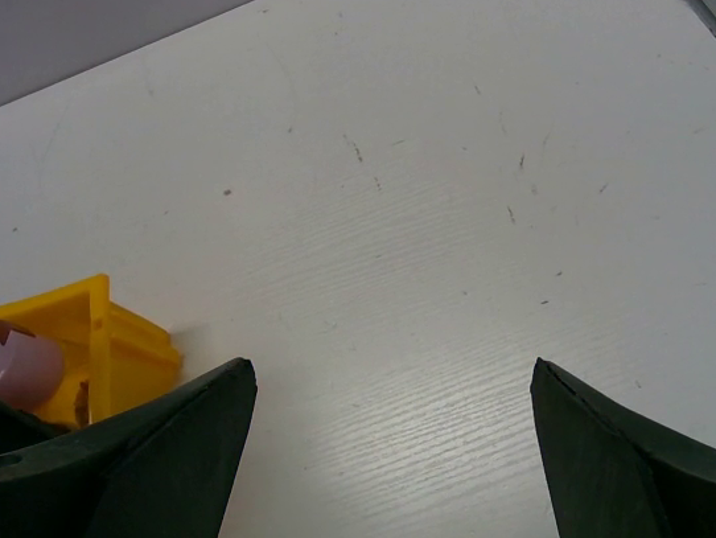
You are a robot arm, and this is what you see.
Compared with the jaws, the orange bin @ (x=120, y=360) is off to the left.
